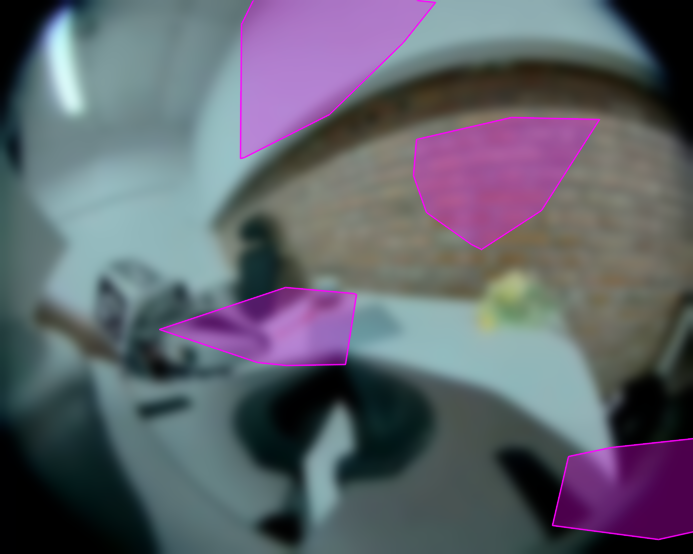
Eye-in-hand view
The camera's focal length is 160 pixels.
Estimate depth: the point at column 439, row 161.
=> 401 millimeters
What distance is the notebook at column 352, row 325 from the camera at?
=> 426 millimeters
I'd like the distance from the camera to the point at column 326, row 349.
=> 353 millimeters
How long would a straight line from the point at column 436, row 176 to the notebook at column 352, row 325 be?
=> 505 millimeters
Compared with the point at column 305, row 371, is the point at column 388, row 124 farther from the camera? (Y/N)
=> Y
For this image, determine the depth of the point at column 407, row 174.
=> 470 millimeters
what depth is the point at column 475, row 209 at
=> 394 millimeters
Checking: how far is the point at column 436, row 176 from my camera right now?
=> 423 millimeters
